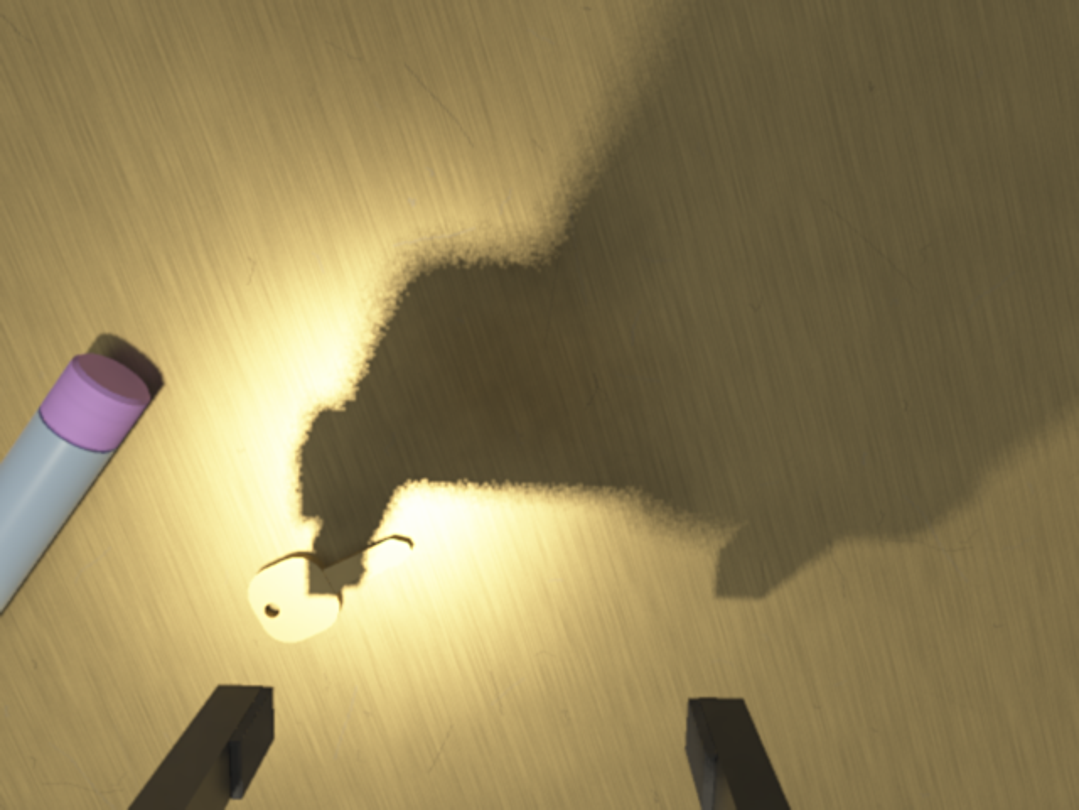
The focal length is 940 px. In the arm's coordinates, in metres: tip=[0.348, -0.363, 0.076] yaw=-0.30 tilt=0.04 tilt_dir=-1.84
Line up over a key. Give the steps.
Key: pixel (316, 588)
Where the gripper would land: (493, 611)
Offset right in the image ≈ -0.042 m
Offset up in the image ≈ 0.006 m
Image right, in the arm's axes = (cos(yaw), sin(yaw)) = (cos(-0.30), sin(-0.30)) = (0.955, -0.296)
Image up, in the arm's axes = (-sin(yaw), cos(yaw)) = (0.296, 0.955)
Move = offset right × image right + offset up × image up = -0.042 × (0.955, -0.296) + 0.006 × (0.296, 0.955) = (-0.038, 0.018) m
Goal = tip + move = (0.348, -0.363) + (-0.038, 0.018) = (0.310, -0.345) m
Length of the move = √((-0.038)² + 0.018²) = 0.042 m
Already lined up (within 0.02 m)? 0.042 ≥ 0.02, so no
